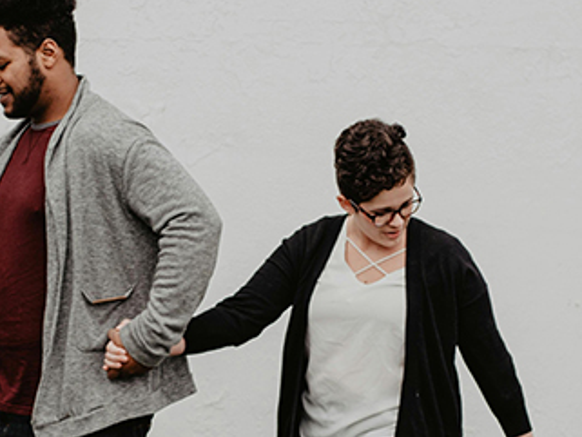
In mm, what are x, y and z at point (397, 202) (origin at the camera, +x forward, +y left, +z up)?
(3639, -253, 38)

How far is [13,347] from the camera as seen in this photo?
364 centimetres

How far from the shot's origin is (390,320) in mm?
3659

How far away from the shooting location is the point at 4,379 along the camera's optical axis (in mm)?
3650

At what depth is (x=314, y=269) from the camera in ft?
12.4

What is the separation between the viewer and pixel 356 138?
3.60 meters

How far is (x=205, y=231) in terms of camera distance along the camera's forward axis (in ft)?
11.5

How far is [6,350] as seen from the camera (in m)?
3.65

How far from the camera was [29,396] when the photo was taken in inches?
142

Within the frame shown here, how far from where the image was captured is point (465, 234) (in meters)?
4.86
